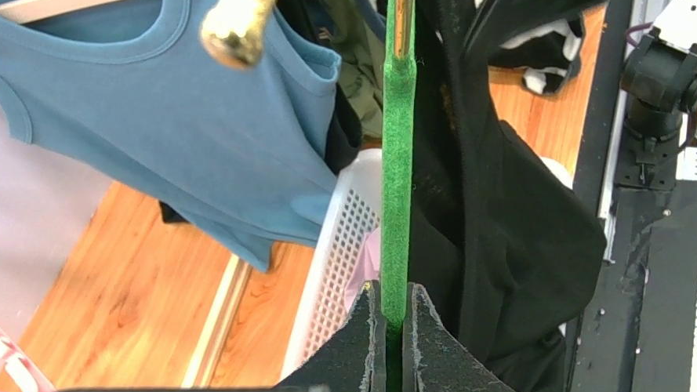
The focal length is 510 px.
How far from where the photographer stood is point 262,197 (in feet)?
2.05

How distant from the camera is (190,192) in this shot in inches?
23.82

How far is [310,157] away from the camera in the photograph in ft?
1.75

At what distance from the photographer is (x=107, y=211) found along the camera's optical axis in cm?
84.9

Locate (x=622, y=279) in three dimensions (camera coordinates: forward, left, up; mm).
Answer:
(557, -318, -96)

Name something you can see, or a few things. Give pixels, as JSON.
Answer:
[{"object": "black fabric", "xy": [491, 217]}, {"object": "green bar", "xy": [398, 157]}]

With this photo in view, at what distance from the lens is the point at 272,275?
699mm

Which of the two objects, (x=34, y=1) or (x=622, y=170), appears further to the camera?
(x=622, y=170)

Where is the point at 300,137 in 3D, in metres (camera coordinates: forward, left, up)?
(0.500, 0.044, 0.055)

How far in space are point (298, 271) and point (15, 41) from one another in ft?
1.27

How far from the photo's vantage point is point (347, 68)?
0.69 metres

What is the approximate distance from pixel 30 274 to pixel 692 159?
3.029ft

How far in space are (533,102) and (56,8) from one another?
1.885 ft

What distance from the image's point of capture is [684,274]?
0.54 m

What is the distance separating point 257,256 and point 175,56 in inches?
12.37

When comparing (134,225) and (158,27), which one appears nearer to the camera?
(158,27)

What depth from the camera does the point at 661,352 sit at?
50.4 cm
